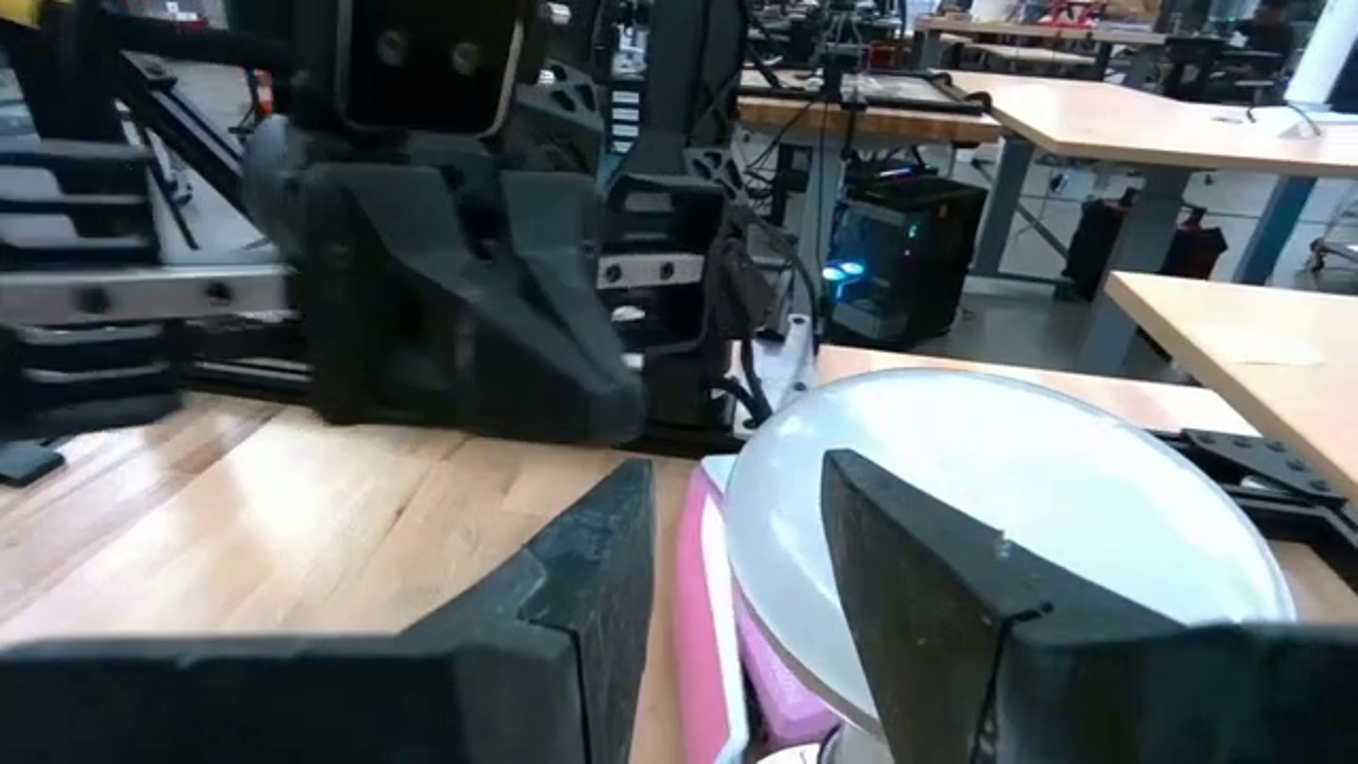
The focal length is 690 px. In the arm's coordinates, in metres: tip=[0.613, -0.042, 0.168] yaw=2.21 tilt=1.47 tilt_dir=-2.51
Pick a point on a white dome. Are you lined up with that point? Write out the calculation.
White dome: pixel (1006, 446)
Going straight down, the gripper lands at: (734, 566)
Offset right in the picture ≈ 0.056 m
Offset up in the picture ≈ 0.028 m
Picture right, in the arm's axes = (cos(yaw), sin(yaw)) = (cos(2.21), sin(2.21)) = (-0.597, 0.803)
Picture up, in the arm's axes = (-sin(yaw), cos(yaw)) = (-0.803, -0.597)
Move = offset right × picture right + offset up × picture up = 0.056 × (-0.597, 0.803) + 0.028 × (-0.803, -0.597) = (-0.056, 0.028) m
Target = tip + move = (0.613, -0.042) + (-0.056, 0.028) = (0.557, -0.014) m
Distance to move = √((-0.056)² + 0.028²) = 0.063 m
Lined up (within 0.02 m)? 0.063 ≥ 0.02, so no
